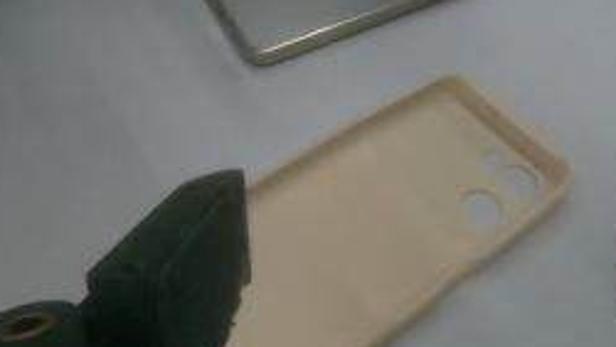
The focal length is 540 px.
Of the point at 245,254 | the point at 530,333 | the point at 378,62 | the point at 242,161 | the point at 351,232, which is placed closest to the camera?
the point at 245,254

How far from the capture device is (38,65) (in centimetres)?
28.1

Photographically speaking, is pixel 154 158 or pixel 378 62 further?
pixel 378 62

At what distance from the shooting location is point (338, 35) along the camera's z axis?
27.4 centimetres

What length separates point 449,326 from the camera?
0.606ft

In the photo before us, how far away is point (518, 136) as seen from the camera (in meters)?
0.220

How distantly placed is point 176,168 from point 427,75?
123mm

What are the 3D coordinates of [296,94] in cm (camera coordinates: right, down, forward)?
(-0.4, -3.7, 25.5)

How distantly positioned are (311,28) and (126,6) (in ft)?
0.336

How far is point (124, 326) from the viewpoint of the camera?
0.069 meters

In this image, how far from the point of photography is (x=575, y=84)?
0.242 m

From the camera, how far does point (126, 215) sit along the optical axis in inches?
8.90

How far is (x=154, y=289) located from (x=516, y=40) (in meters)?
0.247

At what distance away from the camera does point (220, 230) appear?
0.285 ft

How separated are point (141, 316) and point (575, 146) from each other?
20.9cm

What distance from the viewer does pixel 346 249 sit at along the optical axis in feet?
0.668

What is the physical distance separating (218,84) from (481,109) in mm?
125

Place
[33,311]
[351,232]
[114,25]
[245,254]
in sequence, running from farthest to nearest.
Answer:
1. [114,25]
2. [351,232]
3. [245,254]
4. [33,311]

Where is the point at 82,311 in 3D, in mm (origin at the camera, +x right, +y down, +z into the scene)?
(-27, 17, 70)

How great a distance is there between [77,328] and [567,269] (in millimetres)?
177

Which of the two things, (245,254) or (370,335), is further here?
(370,335)

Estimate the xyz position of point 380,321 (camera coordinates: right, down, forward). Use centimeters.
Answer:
(2.6, 5.2, 18.6)

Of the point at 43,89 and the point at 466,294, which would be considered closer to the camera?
the point at 466,294
